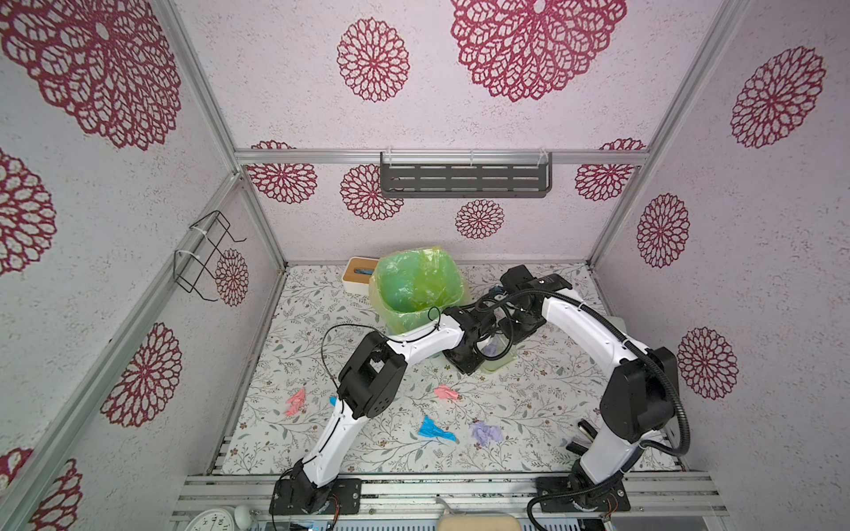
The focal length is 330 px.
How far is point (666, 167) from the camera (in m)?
0.925
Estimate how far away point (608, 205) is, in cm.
110.2
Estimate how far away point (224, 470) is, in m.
0.796
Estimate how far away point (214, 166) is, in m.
0.887
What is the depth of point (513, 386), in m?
0.931
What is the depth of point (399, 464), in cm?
80.5
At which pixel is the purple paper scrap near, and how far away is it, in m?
(484, 432), 0.837 m
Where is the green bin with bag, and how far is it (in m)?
(411, 289), 0.983 m
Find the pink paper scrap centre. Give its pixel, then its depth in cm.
(443, 391), 90.6 cm
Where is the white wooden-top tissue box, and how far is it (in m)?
(357, 272), 1.153 m
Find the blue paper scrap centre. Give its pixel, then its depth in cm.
(428, 427), 86.1 cm
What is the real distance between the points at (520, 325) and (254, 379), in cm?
75.4
